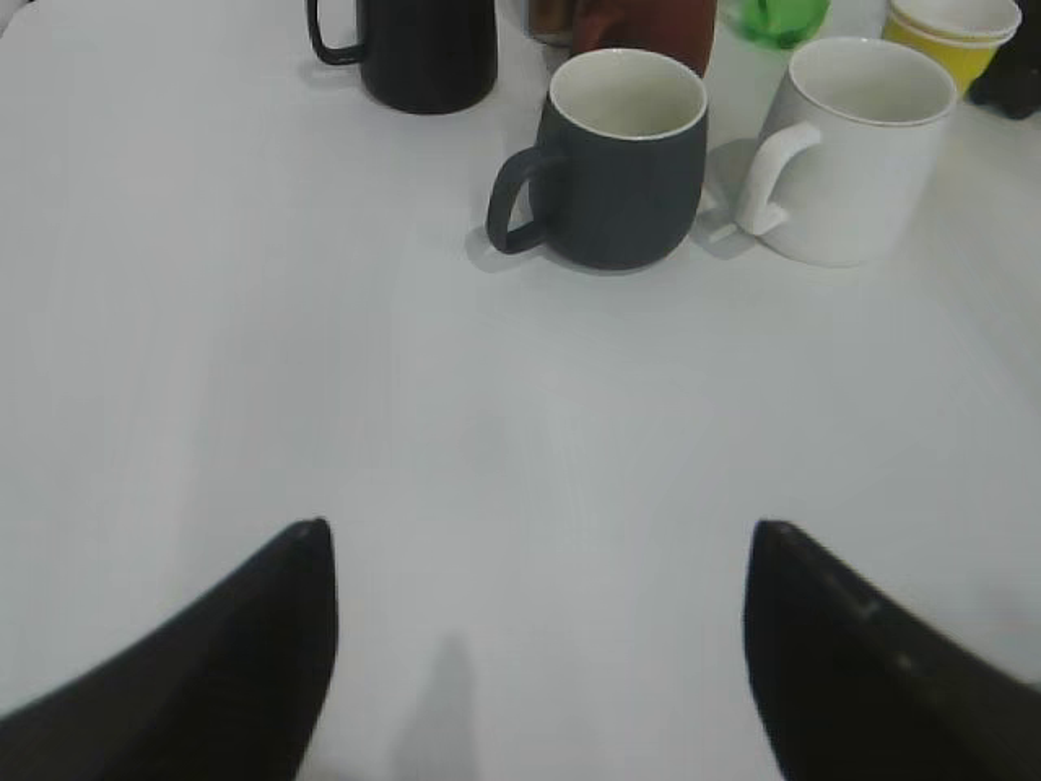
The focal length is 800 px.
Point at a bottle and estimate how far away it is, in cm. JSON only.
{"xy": [555, 25], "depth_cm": 56.8}
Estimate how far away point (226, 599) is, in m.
0.09
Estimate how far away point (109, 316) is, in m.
0.39
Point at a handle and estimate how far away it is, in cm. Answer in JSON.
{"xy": [760, 215], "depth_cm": 40.9}
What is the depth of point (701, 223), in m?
0.45
